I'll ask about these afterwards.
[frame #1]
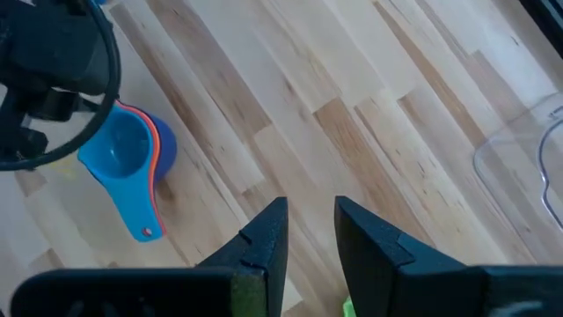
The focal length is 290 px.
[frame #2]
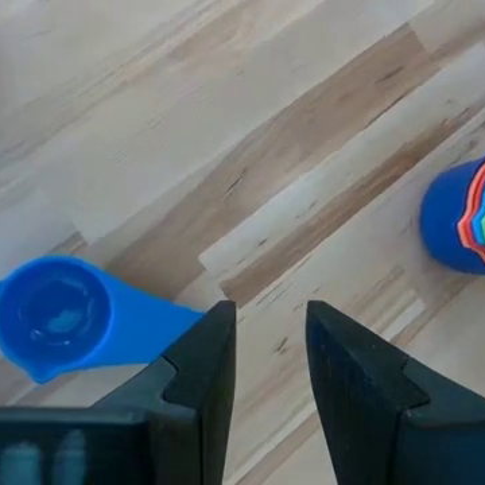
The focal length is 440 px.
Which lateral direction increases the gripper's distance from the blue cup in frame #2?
right

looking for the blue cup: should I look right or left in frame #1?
left

